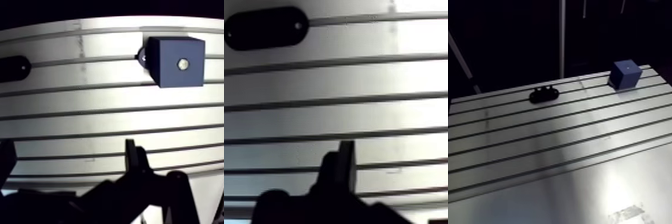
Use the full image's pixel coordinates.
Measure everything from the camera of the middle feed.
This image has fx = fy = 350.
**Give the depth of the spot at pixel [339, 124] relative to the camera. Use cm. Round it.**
45 centimetres

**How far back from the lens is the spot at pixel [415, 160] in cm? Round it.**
47 centimetres

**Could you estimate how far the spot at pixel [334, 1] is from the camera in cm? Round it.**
38 centimetres

